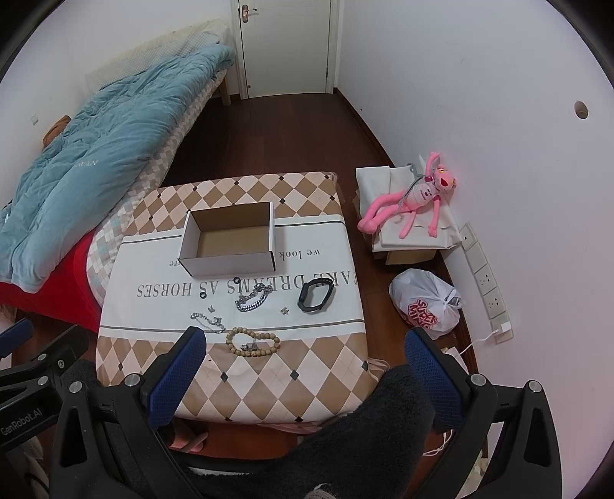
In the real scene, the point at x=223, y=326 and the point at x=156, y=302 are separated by sixteen centimetres, point to point.
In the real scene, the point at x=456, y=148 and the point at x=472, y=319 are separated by sixty-five centimetres, point to point.
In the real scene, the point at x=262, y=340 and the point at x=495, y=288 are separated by seventy-three centimetres, point to point.
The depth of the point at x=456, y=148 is sixty-seven centimetres.
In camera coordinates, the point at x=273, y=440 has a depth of sixty-two centimetres.
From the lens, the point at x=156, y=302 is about forty-two centimetres away.
